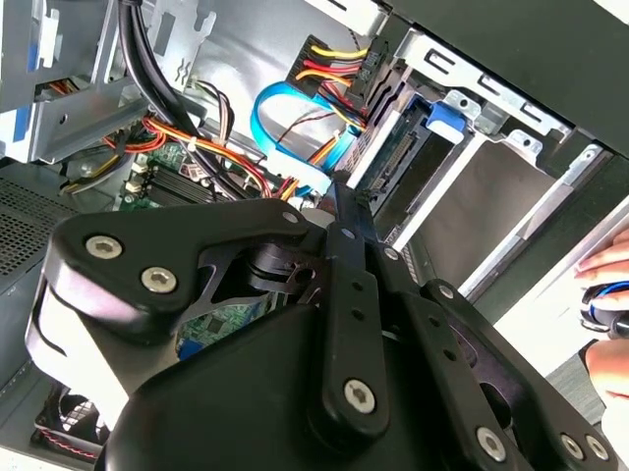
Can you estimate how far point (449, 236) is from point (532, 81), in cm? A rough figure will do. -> That's roughly 15 cm.
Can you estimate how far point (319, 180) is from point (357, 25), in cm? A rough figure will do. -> That's roughly 6 cm.
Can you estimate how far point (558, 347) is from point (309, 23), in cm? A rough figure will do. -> That's roughly 44 cm.
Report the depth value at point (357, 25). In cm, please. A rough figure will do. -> Depth: 15 cm.
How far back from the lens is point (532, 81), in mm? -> It's 149 mm away.
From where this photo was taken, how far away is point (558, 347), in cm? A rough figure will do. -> Depth: 44 cm.
